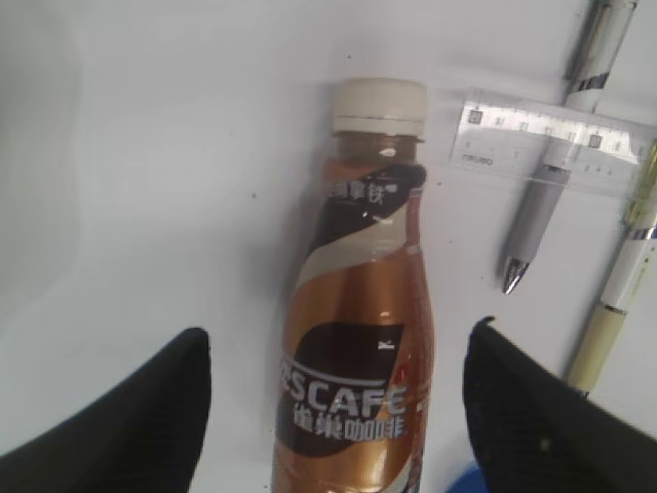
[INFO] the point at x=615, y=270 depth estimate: 221 millimetres
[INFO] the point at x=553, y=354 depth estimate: 231 millimetres
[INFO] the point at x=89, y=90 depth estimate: 192 millimetres
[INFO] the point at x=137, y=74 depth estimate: 193 millimetres
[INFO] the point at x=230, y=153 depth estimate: 201 millimetres
